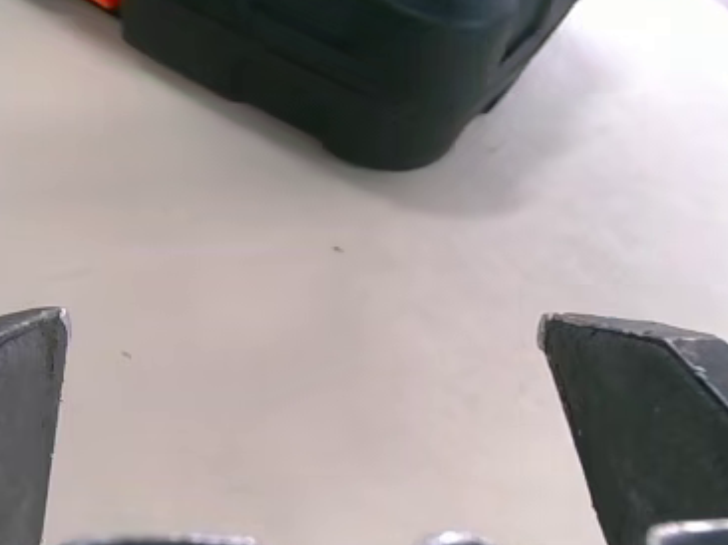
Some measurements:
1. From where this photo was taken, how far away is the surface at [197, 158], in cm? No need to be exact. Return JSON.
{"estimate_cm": 23}
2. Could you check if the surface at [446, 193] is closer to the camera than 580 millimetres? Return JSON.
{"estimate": true}
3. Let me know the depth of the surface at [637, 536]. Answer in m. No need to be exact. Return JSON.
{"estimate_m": 0.08}
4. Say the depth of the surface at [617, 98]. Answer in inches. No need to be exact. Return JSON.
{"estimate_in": 12}
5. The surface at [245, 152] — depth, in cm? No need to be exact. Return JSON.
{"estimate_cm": 24}
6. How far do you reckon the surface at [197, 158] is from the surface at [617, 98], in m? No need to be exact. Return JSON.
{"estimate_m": 0.16}
